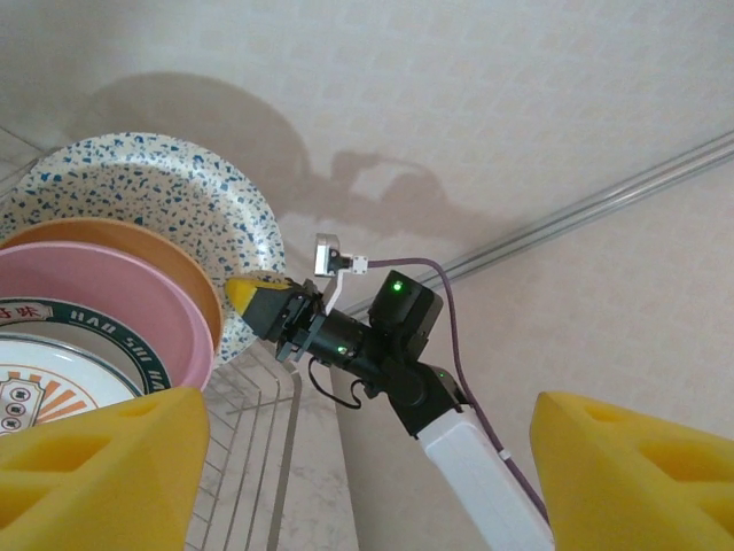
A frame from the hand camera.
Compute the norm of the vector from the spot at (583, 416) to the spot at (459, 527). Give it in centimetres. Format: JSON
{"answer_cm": 79.9}

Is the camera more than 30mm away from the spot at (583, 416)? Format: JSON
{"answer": true}

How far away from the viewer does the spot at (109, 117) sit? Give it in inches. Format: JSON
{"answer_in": 20.5}

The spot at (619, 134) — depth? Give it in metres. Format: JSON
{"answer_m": 0.706}

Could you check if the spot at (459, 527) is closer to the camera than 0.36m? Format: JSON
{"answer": false}

